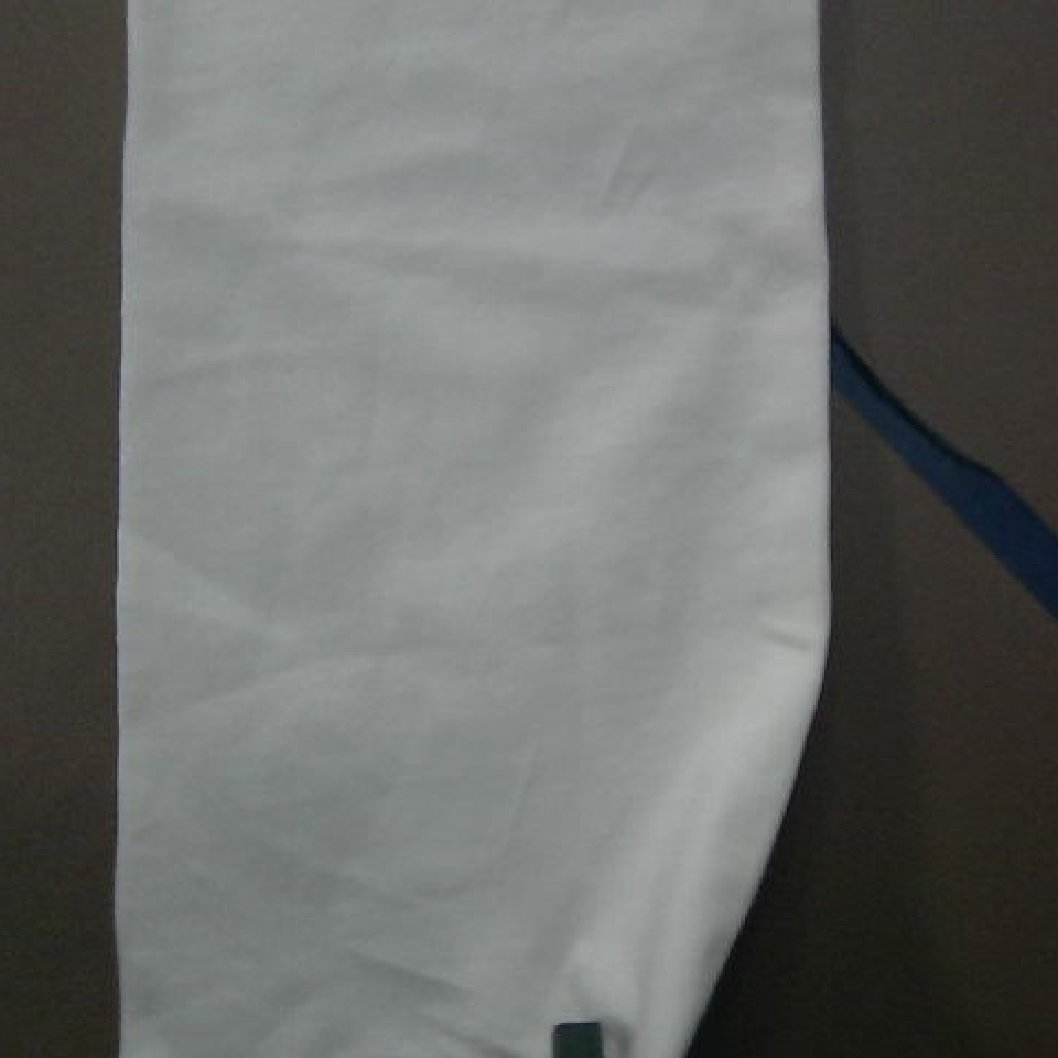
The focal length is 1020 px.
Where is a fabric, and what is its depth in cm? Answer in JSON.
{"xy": [470, 594], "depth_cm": 17.3}
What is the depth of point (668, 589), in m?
0.169
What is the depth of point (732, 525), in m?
0.169
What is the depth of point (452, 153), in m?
0.187
